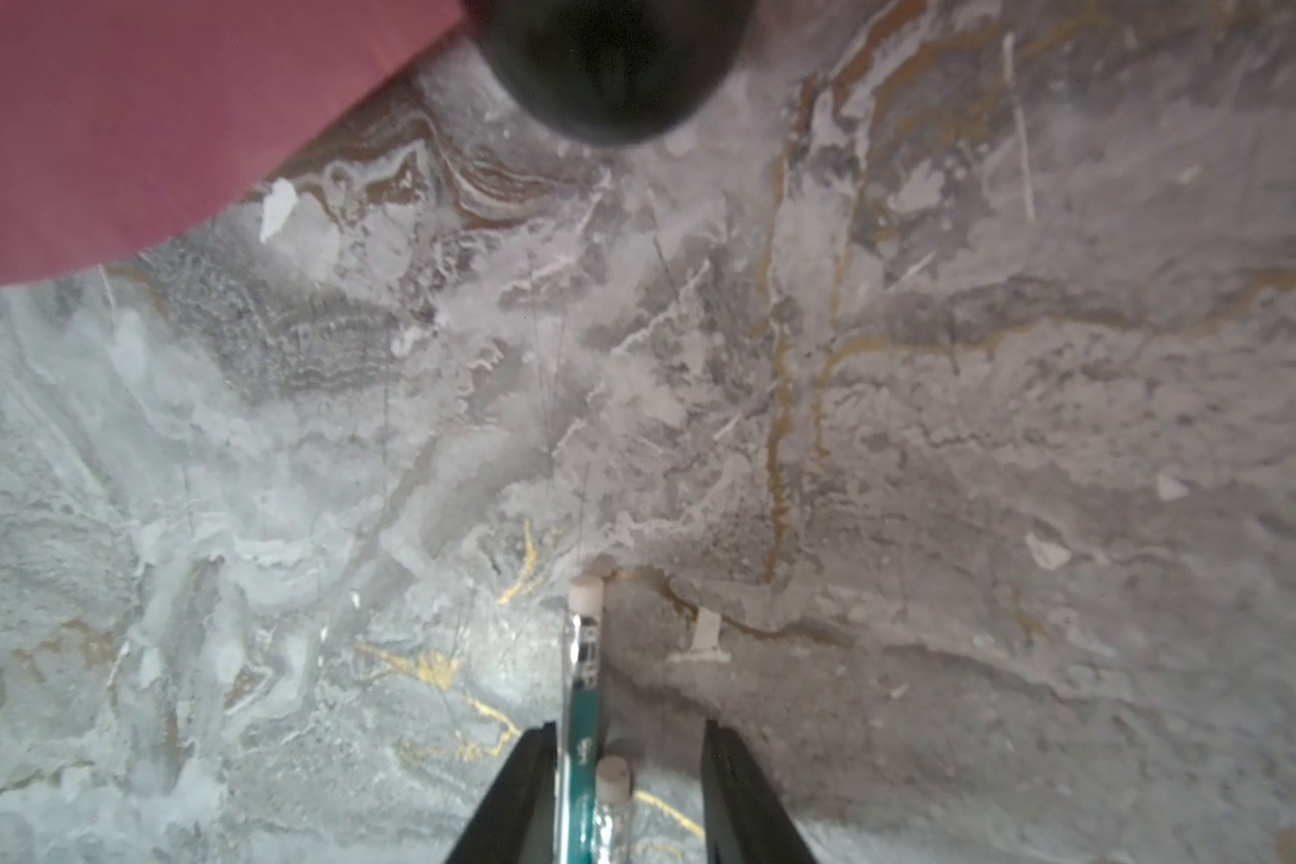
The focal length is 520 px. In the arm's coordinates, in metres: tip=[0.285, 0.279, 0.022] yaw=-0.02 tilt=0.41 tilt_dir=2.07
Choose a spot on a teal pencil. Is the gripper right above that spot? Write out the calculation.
Teal pencil: at (583, 599)
Spot straight below the gripper: (650, 716)
Offset right in the picture ~ -0.012 m
Offset up in the picture ~ 0.024 m
Picture right, in the arm's axes = (cos(yaw), sin(yaw)) = (cos(-0.02), sin(-0.02)) = (1.000, -0.020)
Picture up, in the arm's axes = (-sin(yaw), cos(yaw)) = (0.020, 1.000)
Move = offset right * picture right + offset up * picture up = -0.012 * (1.000, -0.020) + 0.024 * (0.020, 1.000) = (-0.012, 0.024) m
New position = tip + move = (0.285, 0.279) + (-0.012, 0.024) = (0.273, 0.303) m
Length of the move = sqrt((-0.012)**2 + 0.024**2) = 0.027 m
Lined up (within 0.02 m)? 0.027 >= 0.02, so no
